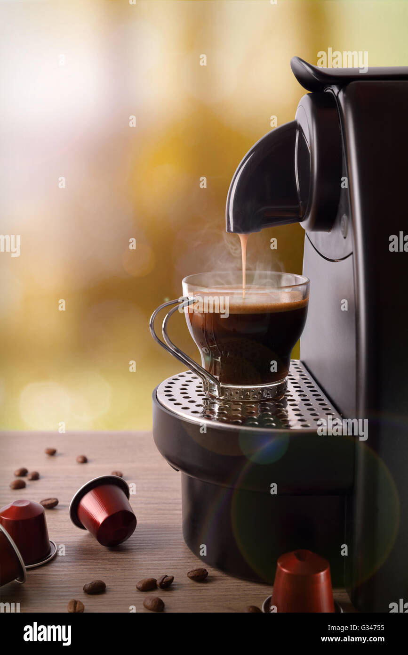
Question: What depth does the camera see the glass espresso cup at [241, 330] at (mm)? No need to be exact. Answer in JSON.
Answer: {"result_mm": 426}

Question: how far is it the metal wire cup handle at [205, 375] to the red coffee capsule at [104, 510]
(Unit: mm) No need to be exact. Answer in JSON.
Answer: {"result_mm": 83}

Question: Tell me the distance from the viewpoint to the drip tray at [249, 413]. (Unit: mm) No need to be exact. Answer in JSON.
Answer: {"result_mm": 424}

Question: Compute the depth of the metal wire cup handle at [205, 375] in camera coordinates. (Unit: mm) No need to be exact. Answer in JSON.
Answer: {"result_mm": 438}

